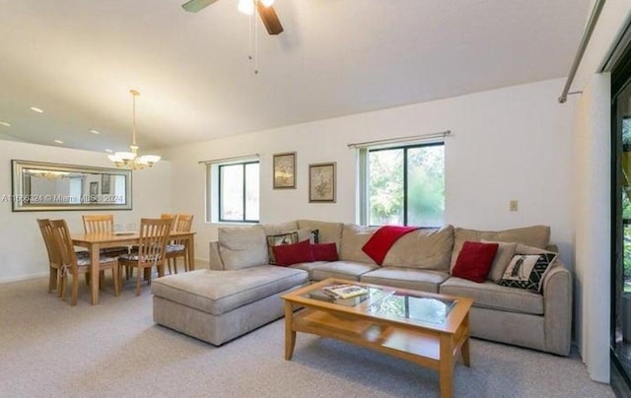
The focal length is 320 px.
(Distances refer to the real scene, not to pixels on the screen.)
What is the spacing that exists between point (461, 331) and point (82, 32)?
14.5ft

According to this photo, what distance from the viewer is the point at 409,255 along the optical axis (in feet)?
11.6

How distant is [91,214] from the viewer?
223 inches

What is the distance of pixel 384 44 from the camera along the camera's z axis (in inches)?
120

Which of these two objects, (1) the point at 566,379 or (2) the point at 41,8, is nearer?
(1) the point at 566,379

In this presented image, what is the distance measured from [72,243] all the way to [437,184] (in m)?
4.28

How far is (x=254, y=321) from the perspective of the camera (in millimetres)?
2812

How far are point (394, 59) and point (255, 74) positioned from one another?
63.3 inches

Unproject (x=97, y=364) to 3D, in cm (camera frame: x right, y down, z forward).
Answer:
(-152, 115, 224)

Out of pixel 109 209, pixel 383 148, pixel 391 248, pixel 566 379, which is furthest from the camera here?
pixel 109 209

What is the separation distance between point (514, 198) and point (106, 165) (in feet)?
20.9

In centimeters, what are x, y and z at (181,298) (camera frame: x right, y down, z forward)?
(-112, 84, 271)

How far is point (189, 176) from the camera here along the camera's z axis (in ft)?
21.4

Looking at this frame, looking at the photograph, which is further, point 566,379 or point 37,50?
point 37,50

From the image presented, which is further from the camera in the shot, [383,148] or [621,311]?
[383,148]

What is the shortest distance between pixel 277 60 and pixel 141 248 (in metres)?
2.71

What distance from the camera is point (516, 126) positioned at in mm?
3387

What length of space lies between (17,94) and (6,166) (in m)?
1.14

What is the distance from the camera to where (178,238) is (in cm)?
459

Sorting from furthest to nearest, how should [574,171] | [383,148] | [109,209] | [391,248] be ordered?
[109,209]
[383,148]
[391,248]
[574,171]

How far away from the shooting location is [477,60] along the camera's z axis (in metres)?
3.08

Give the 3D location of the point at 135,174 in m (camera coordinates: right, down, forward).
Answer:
(-3.49, -0.47, 6.27)

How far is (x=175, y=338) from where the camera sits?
2.69 m
